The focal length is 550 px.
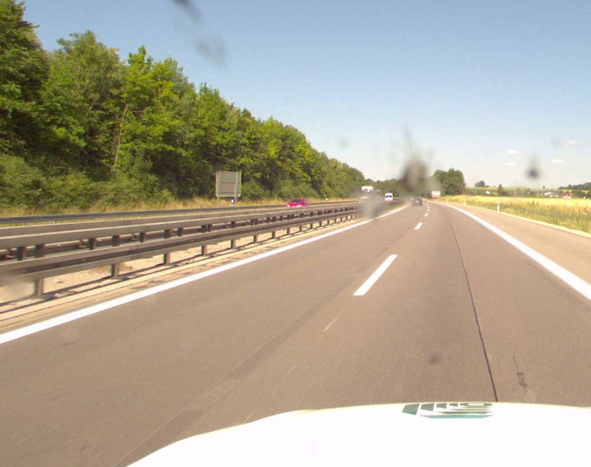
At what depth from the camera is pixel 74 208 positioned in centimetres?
4047

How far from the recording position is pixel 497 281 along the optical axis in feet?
29.9

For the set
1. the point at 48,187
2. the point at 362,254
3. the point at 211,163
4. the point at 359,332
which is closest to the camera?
the point at 359,332

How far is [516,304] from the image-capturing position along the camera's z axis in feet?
23.4

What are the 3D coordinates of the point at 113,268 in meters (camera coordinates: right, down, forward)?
(-3.56, 0.67, 13.12)

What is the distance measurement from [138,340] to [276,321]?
1500mm

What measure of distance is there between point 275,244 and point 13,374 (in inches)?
524

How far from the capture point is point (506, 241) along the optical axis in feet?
55.0

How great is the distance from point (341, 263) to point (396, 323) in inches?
268

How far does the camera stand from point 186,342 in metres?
6.52

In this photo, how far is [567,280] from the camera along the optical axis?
8763 millimetres

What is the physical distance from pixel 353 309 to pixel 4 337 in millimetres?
3911

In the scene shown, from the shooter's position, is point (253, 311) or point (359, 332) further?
point (253, 311)

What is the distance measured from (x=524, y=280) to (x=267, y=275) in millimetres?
5073

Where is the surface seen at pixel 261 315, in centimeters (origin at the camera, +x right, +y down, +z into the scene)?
(-33, 103, 759)

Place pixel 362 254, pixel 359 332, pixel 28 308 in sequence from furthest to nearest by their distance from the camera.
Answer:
1. pixel 362 254
2. pixel 28 308
3. pixel 359 332

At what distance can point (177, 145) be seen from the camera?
58351 millimetres

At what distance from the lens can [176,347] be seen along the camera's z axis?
6.31 metres

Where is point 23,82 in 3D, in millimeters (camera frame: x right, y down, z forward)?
(-16615, -9771, 40806)

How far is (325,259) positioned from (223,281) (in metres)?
3.60

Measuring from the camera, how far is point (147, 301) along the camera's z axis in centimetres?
933

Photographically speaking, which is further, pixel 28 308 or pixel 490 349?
pixel 28 308
